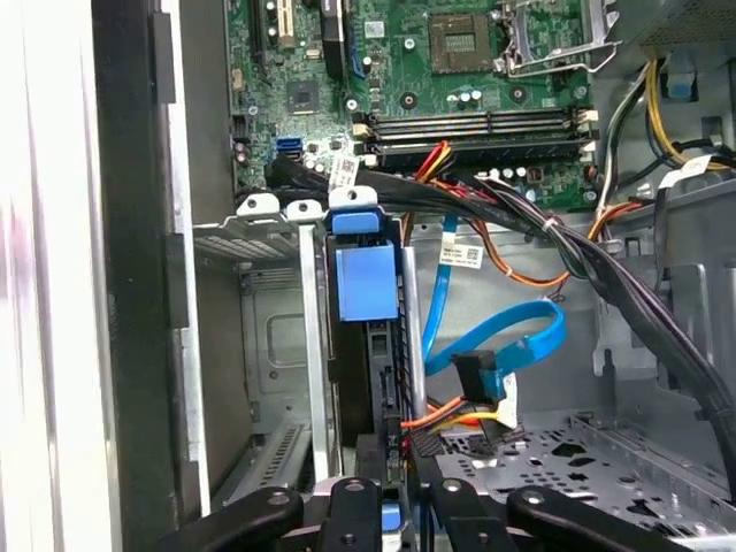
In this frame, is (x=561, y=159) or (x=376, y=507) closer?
(x=376, y=507)

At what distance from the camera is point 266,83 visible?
0.30 meters

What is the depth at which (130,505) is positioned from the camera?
14.6cm

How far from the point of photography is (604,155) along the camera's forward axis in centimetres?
30.9

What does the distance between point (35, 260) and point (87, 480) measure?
161mm

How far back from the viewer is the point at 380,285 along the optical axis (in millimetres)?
166

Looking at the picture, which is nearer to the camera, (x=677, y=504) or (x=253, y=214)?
(x=253, y=214)

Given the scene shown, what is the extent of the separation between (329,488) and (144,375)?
73mm

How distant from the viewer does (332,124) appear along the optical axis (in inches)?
12.09

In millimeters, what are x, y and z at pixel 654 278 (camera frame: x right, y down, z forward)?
(153, -1, 240)

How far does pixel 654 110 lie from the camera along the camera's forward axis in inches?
11.25

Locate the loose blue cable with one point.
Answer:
(508, 351)

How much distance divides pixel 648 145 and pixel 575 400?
0.612 ft

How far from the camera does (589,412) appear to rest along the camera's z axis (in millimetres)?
319

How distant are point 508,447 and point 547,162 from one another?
0.19 m

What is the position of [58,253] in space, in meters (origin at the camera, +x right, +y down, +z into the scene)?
(-0.221, -0.020, 0.325)

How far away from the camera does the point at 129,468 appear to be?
14.6cm

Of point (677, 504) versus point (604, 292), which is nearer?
point (677, 504)
